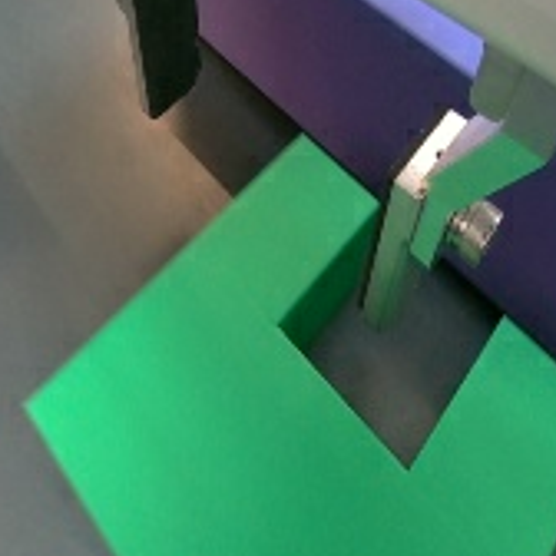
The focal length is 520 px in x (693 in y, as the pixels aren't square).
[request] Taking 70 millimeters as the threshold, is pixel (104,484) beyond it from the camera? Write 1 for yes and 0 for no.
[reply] 1
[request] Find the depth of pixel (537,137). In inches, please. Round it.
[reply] 3 inches.
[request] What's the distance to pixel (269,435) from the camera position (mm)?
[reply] 117 millimeters.
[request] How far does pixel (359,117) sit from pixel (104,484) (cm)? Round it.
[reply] 12 centimeters.
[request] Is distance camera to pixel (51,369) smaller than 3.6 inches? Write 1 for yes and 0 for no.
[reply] 0
